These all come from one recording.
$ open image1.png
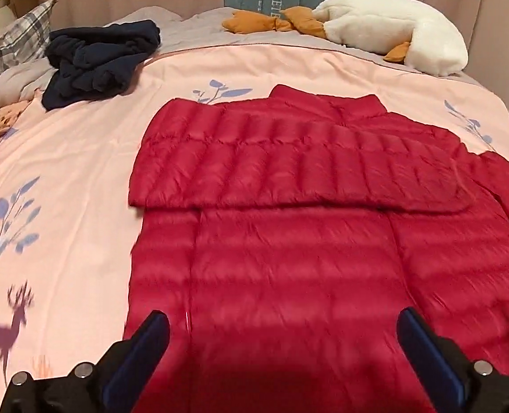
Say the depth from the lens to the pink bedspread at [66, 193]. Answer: about 300mm
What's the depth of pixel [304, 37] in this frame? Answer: about 644mm
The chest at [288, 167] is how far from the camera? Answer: about 261mm
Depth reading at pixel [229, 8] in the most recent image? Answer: about 1012mm
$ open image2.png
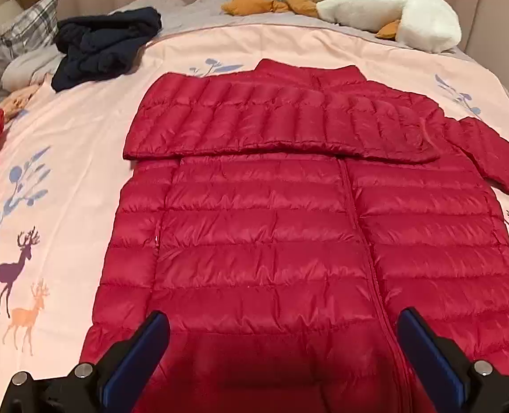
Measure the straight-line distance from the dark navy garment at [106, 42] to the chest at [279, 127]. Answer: about 558mm
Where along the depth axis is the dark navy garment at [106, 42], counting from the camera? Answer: about 512mm
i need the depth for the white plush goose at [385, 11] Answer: about 575mm
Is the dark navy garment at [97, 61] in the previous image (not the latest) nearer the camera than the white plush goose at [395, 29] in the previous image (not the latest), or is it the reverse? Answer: the dark navy garment
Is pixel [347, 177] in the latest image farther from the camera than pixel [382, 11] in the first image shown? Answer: no
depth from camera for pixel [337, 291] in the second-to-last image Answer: about 180mm
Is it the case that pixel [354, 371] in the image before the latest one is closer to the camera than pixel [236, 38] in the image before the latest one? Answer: yes
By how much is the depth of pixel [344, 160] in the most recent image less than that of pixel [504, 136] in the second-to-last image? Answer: 206mm
